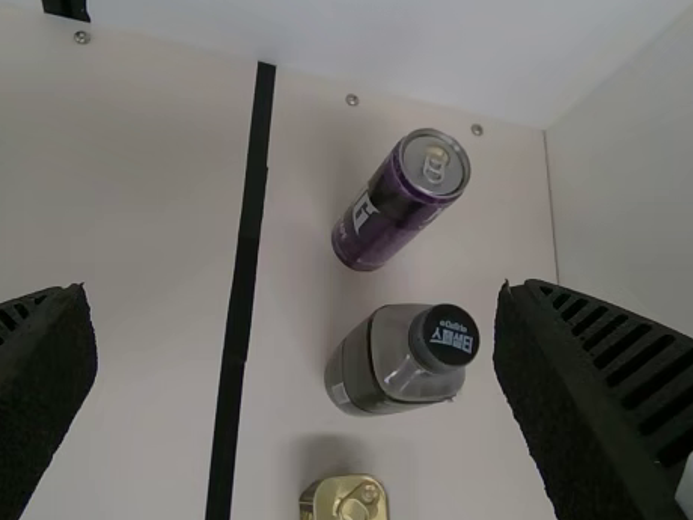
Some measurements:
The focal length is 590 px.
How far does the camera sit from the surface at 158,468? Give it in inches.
It's roughly 16.7 in from the lens.

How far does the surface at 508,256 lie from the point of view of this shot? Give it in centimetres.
Close to 58.9 cm.

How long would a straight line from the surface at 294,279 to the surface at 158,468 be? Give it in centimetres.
The distance is about 18.2 cm.

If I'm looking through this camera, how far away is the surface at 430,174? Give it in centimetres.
It's about 40.5 cm away.

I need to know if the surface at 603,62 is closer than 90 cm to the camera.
Yes

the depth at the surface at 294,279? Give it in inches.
I'd estimate 20.0 in.

